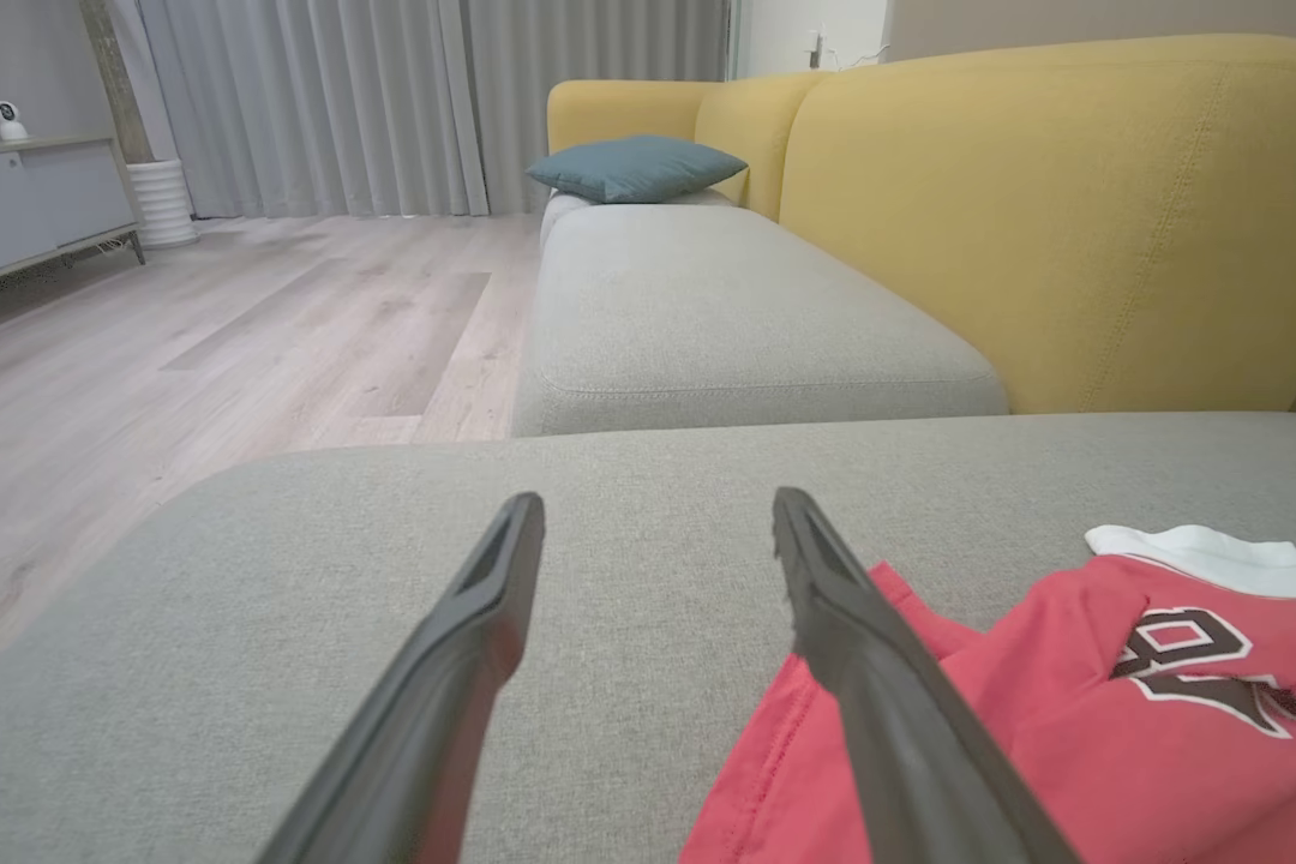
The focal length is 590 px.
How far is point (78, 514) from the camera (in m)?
0.94
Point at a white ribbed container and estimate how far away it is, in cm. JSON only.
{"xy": [167, 229], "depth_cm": 258.4}
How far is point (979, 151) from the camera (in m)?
0.76
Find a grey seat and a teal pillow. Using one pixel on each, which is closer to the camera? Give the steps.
Grey seat: at (130, 745), depth ≈ 22.2 cm
Teal pillow: at (641, 169), depth ≈ 156.9 cm
Compare the depths: 22.2 < 156.9
Closer: grey seat
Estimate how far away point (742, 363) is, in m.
0.63
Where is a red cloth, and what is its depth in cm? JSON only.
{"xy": [1175, 760], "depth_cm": 15.6}
